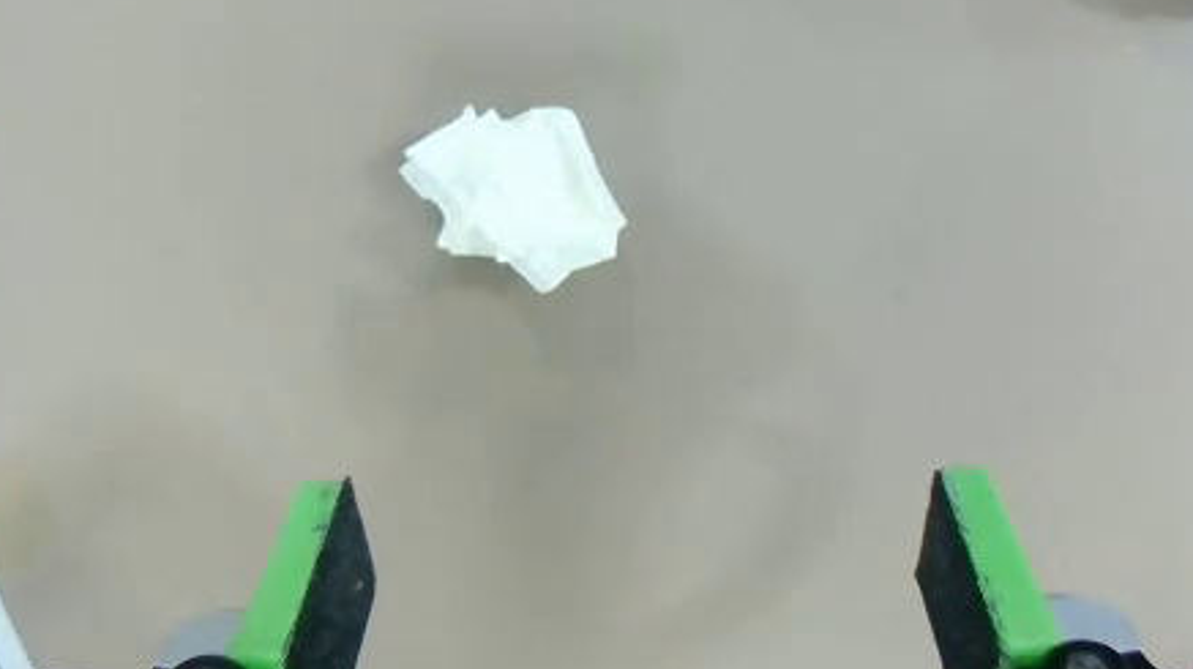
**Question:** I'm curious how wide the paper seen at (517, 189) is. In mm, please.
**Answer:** about 58 mm

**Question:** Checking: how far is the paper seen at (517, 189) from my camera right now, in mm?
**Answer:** about 316 mm

